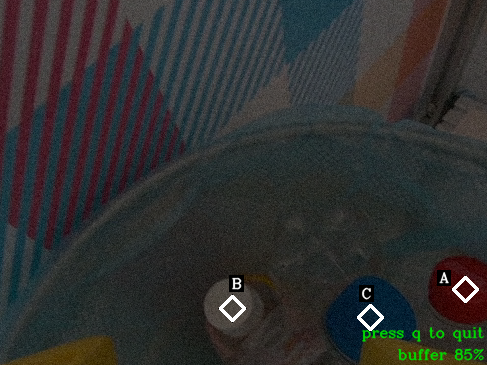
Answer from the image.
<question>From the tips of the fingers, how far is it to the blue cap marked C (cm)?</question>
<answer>7.8</answer>
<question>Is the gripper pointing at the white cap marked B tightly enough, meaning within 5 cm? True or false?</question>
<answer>False</answer>
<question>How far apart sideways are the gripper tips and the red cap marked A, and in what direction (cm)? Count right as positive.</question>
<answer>10.6</answer>
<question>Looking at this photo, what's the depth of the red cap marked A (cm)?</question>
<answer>18.3</answer>
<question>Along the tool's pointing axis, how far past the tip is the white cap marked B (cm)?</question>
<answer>10.7</answer>
